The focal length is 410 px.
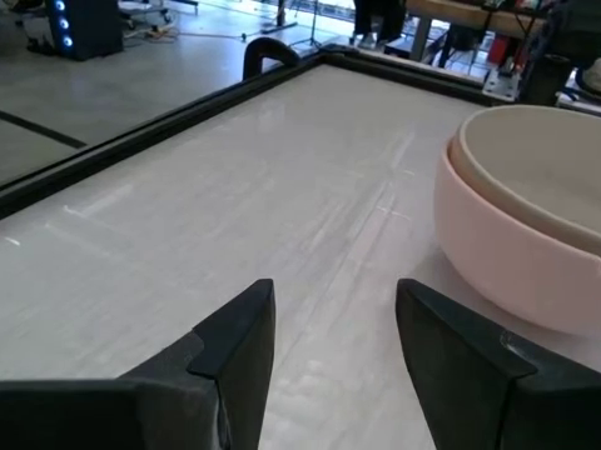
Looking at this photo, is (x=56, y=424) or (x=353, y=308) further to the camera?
(x=353, y=308)

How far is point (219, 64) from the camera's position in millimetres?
3290

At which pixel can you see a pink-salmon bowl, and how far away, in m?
(521, 270), 0.219 m

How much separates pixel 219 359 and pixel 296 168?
36.2 centimetres

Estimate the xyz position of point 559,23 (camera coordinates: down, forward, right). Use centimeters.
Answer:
(-27.2, 54.5, 34.7)

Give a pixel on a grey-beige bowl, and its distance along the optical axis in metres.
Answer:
(595, 169), 0.300 metres

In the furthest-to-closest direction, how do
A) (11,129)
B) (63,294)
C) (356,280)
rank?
(11,129)
(356,280)
(63,294)

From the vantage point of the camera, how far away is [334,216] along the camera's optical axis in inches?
14.04

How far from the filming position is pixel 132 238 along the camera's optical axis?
0.301 m

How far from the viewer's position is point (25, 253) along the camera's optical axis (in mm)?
276

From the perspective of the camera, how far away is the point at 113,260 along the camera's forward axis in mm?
281

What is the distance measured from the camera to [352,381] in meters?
0.227

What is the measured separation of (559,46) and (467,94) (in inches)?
5.63

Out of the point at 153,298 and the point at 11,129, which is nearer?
the point at 153,298

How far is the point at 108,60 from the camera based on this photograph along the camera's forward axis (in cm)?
306.0

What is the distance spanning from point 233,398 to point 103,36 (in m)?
3.686

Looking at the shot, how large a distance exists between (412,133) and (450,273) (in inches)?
10.69

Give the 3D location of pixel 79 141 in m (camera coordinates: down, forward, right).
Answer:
(-0.419, 2.024, -1.112)

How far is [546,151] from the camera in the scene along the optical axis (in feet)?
1.012
